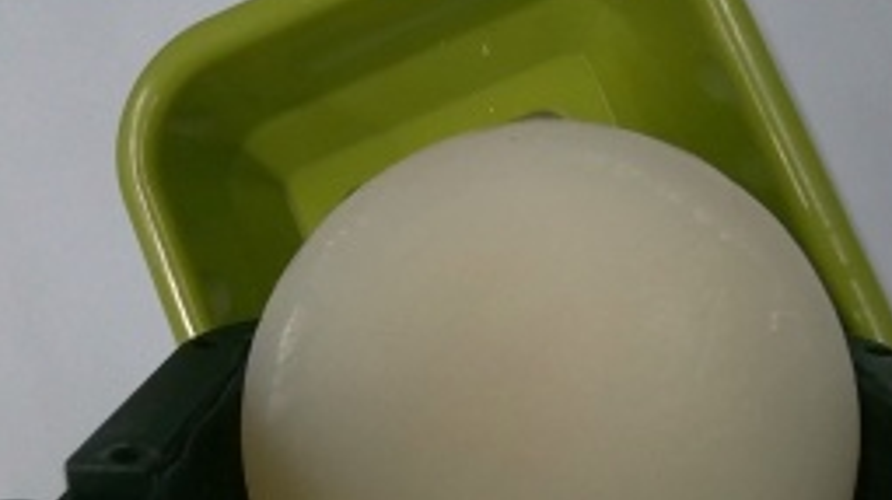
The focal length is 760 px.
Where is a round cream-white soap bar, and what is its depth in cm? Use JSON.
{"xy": [550, 393], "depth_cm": 7.3}
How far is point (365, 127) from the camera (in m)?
0.137
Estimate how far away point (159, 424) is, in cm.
7.2
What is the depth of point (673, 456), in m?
0.073
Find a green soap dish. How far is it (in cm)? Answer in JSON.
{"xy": [550, 5], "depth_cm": 12.5}
